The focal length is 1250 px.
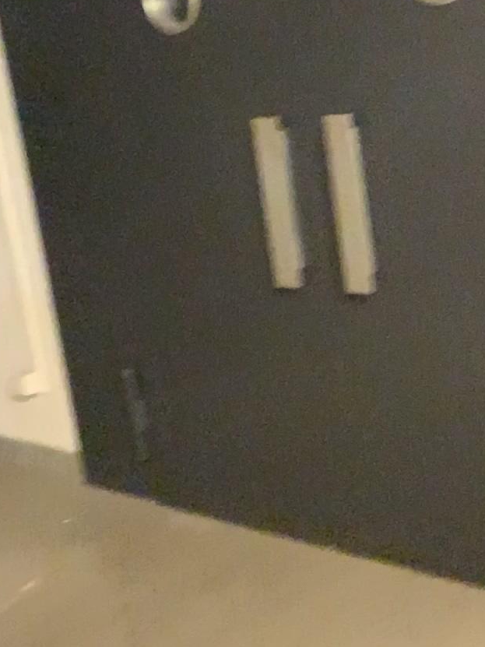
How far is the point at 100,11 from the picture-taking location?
3615 mm

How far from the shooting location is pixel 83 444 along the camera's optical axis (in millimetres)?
4300

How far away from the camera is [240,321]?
11.7 feet

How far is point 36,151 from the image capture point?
404 centimetres

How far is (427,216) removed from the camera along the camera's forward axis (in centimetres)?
297

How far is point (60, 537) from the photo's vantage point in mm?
3844

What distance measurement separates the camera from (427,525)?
329 cm

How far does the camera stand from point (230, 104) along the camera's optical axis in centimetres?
335

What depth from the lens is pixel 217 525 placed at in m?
3.77

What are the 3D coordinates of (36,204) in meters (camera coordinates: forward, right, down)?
(4.13, -0.67, -0.39)

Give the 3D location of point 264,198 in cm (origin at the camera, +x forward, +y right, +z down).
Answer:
(334, 6, -33)
